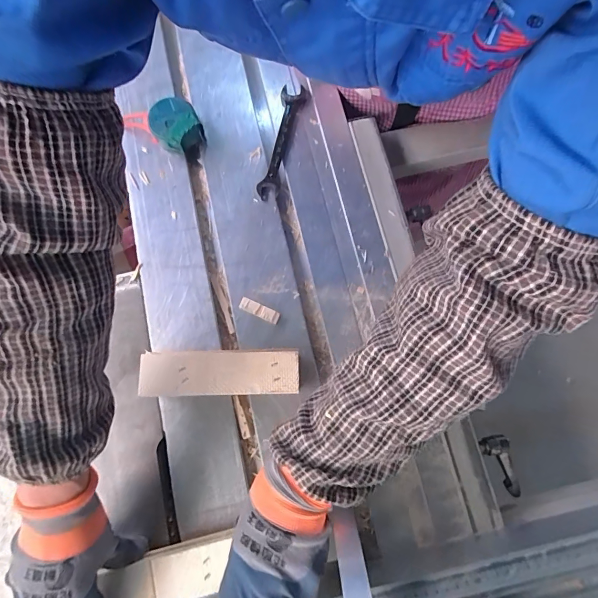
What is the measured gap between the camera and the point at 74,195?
0.814 ft

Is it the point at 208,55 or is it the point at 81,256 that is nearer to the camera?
the point at 81,256

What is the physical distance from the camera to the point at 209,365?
43.7 cm

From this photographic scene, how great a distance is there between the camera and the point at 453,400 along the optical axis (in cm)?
26.9

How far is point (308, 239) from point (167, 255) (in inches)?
7.35

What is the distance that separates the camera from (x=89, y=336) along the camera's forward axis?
11.70 inches

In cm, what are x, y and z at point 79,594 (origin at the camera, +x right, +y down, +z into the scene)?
(-19.1, 25.8, 33.2)

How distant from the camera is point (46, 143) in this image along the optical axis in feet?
0.73

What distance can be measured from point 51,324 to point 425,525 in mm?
420

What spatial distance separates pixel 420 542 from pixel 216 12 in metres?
0.52

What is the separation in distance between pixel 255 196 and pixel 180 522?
40.5 cm

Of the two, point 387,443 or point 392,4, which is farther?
point 387,443

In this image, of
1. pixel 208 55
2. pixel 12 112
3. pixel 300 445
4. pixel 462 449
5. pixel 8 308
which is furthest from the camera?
pixel 208 55

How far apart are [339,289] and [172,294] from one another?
212 mm

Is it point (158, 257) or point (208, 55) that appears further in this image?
point (208, 55)

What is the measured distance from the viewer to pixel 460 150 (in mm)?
570

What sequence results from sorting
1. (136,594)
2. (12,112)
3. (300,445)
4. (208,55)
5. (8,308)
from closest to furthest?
(12,112) → (8,308) → (300,445) → (136,594) → (208,55)

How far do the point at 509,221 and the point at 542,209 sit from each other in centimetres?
1.8

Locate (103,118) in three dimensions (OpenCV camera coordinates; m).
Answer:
(-0.130, -0.120, 0.253)

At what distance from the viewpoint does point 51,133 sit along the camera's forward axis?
0.22 metres

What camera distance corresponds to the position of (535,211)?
0.718 feet

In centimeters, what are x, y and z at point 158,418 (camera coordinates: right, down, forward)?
(-16.8, 14.3, 45.4)

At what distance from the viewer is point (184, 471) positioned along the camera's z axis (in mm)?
441
